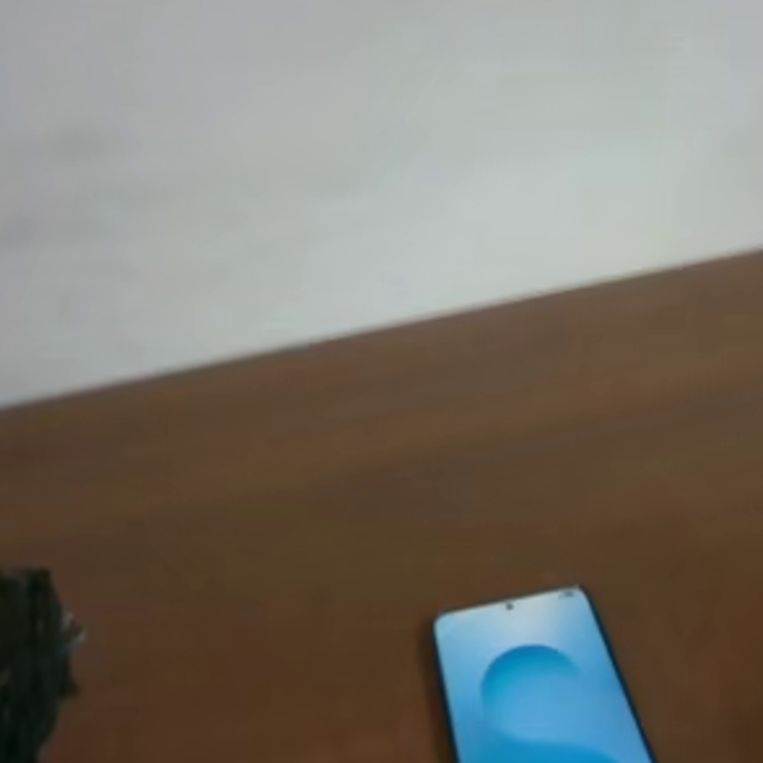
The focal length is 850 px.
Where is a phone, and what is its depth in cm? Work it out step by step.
Location: (546, 733)
Edge pixels: (451, 720), (621, 686)
Span in the image = sqrt((621 - 451)**2 + (720 - 686)**2) = 173 px
Actual span ~ 7.2 cm
Distance = focal length * actual span / span in the image = 850 * 7.2 / 173 = 35.4 cm
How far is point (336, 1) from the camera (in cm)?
51.5
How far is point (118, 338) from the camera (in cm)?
57.8
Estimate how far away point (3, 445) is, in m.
0.538
